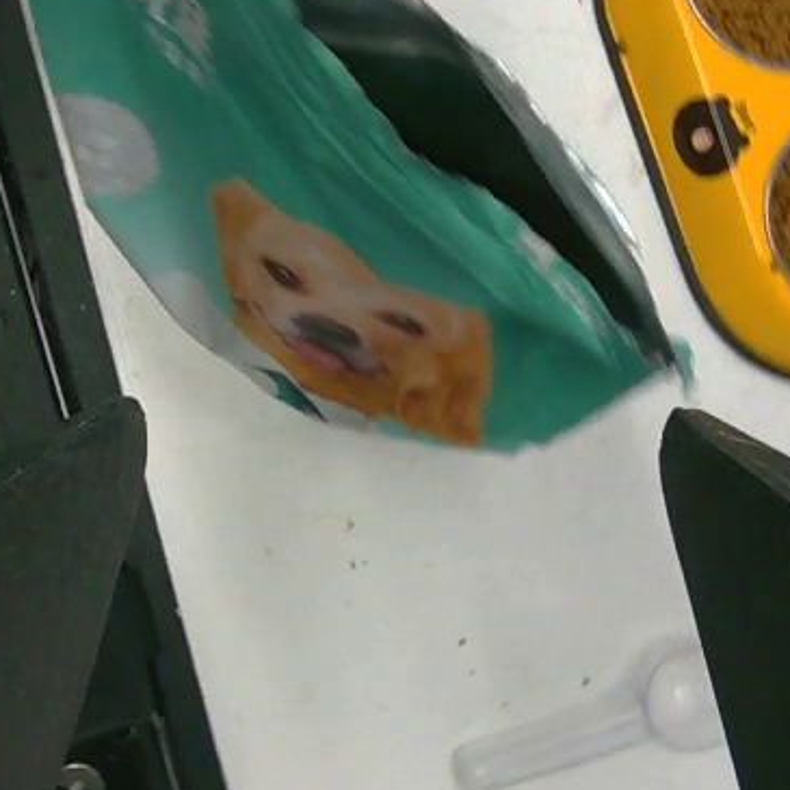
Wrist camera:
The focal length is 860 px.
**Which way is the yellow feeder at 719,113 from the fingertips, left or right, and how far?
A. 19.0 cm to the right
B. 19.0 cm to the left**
A. 19.0 cm to the right

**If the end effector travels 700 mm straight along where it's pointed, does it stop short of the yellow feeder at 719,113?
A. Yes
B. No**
B. No

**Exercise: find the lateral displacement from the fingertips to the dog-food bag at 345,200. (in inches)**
0.6 in to the left.

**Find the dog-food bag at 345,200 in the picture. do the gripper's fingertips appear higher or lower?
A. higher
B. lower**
B. lower

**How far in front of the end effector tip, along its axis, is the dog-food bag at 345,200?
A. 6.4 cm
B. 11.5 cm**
A. 6.4 cm

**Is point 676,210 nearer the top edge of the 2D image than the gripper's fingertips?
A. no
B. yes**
B. yes

